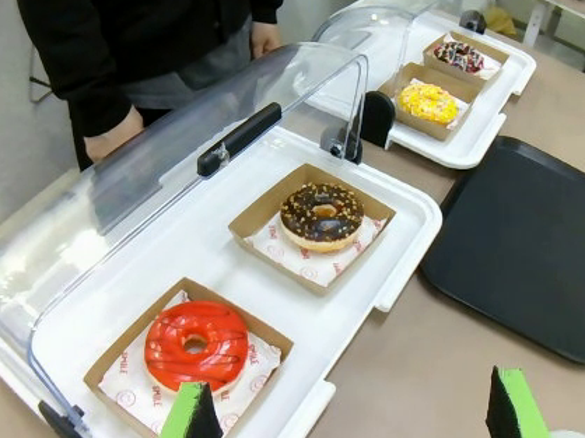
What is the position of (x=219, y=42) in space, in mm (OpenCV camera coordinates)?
(-113, -268, 736)

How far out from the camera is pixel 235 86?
0.454m

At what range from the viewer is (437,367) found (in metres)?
0.472

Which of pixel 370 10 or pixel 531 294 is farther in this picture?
pixel 370 10

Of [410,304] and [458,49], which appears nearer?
[410,304]

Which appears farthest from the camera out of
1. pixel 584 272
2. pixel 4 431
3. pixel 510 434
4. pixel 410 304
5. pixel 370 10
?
pixel 370 10

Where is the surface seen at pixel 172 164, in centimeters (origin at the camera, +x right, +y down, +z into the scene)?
(-8.7, -4.0, 36.2)

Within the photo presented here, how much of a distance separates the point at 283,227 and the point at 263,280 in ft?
0.210

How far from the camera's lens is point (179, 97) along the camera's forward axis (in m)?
0.752

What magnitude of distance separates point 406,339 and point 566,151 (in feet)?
1.563

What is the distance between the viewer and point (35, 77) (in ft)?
7.554

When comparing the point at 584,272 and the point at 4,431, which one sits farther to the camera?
the point at 584,272

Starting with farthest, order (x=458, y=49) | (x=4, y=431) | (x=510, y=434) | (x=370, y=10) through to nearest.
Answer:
(x=458, y=49), (x=370, y=10), (x=4, y=431), (x=510, y=434)

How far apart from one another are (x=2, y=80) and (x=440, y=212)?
2.513 meters

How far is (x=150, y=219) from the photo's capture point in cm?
32.4

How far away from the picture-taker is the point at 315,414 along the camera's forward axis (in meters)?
0.409

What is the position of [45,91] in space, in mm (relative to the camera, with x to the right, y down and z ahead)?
(-1206, -622, 2226)

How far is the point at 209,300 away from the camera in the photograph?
479 millimetres

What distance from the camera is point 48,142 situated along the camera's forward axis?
196.6 centimetres

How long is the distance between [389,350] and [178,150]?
0.278 meters

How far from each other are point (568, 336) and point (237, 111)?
428 millimetres

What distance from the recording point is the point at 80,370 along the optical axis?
0.437 meters

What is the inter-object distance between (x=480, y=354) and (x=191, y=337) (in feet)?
0.948
